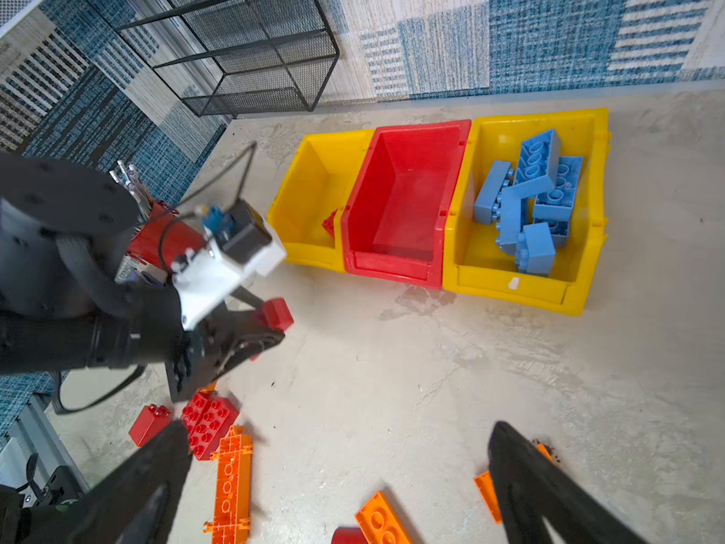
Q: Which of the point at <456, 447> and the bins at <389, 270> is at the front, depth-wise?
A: the point at <456, 447>
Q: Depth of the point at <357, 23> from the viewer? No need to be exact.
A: around 49 cm
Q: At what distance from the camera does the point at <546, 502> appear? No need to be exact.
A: around 7 cm
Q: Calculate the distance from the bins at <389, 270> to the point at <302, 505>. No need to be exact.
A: around 26 cm
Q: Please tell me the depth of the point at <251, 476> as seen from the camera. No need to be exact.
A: around 35 cm
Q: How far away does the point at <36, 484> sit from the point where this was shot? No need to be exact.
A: around 44 cm
